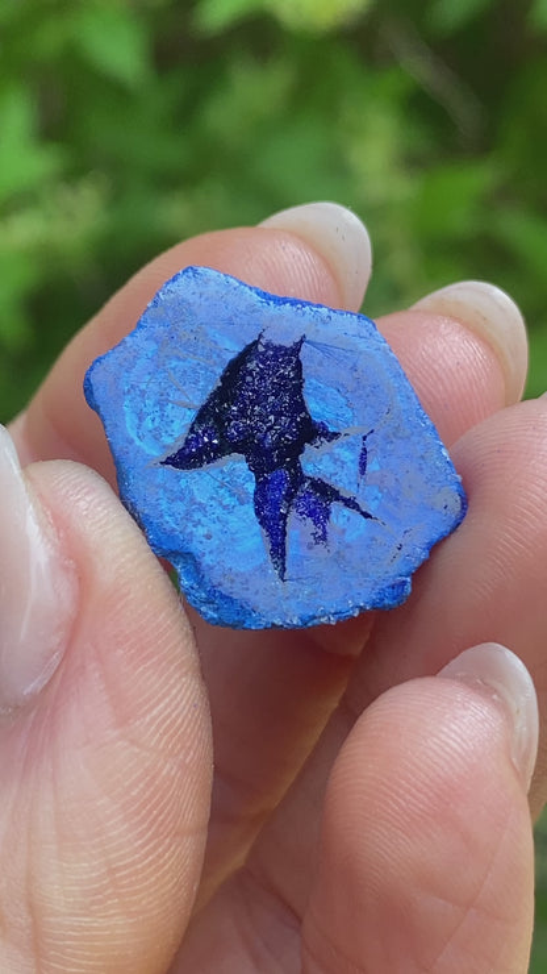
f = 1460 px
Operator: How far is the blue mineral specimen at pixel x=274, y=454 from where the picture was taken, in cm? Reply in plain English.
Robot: The distance between the lens and the blue mineral specimen at pixel x=274, y=454 is 10 cm.
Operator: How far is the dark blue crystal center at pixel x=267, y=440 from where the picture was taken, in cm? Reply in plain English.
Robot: The distance between the lens and the dark blue crystal center at pixel x=267, y=440 is 10 cm.
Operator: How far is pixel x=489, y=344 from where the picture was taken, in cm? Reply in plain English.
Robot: The distance between the lens and pixel x=489, y=344 is 12 cm.
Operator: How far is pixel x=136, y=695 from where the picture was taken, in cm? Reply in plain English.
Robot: The distance between the lens and pixel x=136, y=695 is 9 cm.
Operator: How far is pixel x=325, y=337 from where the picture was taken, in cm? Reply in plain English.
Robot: The distance between the lens and pixel x=325, y=337 is 11 cm.
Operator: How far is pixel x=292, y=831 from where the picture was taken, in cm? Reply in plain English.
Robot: The distance between the lens and pixel x=292, y=831 is 11 cm.
